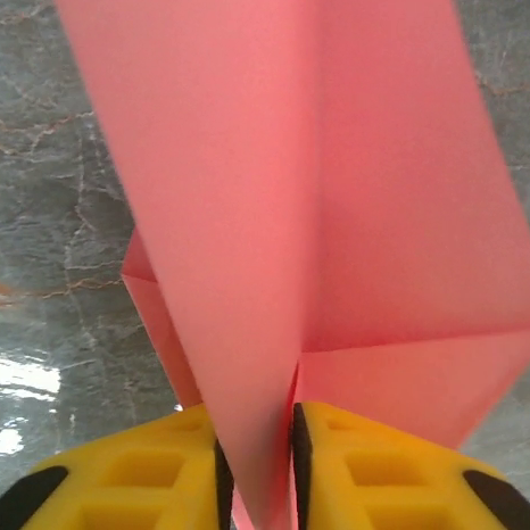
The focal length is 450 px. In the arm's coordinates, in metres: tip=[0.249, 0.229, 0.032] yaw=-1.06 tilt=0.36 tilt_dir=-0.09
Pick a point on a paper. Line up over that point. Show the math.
Paper: at (332, 229)
Where the gripper would land: (249, 379)
Offset right in the image ≈ 0.022 m
Offset up in the image ≈ 0.038 m
Image right, in the arm's axes = (cos(yaw), sin(yaw)) = (cos(-1.06), sin(-1.06)) = (0.489, -0.872)
Image up, in the arm's axes = (-sin(yaw), cos(yaw)) = (0.872, 0.489)
Move = offset right × image right + offset up × image up = 0.022 × (0.489, -0.872) + 0.038 × (0.872, 0.489) = (0.044, -0.001) m
Goal = tip + move = (0.249, 0.229) + (0.044, -0.001) = (0.293, 0.228) m
Length of the move = √(0.044² + (-0.001)²) = 0.044 m
Lined up before moving (within 0.02 m)? 0.044 ≥ 0.02, so no
